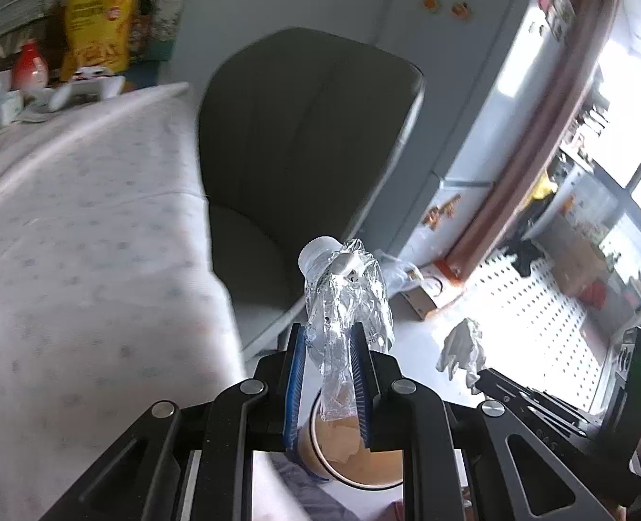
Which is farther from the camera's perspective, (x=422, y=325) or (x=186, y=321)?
(x=422, y=325)

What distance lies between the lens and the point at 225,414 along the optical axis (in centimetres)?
6.6

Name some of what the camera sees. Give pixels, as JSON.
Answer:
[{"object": "table", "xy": [68, 238]}, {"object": "yellow snack bag", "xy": [96, 19]}, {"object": "round bin", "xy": [364, 469]}, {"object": "crushed clear plastic bottle", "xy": [344, 300]}]

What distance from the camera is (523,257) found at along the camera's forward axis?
6.261ft

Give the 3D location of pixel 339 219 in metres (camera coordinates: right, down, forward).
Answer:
(0.029, -0.065, 0.461)

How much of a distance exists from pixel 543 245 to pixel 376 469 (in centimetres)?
272.1

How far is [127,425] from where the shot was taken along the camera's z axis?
0.11 meters

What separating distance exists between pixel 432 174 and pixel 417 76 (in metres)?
0.50

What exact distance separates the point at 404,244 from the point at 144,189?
3.027ft

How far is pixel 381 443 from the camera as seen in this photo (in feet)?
0.22

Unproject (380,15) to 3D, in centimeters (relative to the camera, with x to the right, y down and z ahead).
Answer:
(21.9, -92.0, 79.7)

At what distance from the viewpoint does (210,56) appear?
2.360ft

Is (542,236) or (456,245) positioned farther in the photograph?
(542,236)

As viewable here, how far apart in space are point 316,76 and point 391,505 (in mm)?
1159

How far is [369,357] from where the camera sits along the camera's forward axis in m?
0.10

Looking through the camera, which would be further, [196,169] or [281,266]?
[281,266]

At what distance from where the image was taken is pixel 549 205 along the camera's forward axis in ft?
5.11

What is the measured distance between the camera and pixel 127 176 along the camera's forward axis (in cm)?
23.8
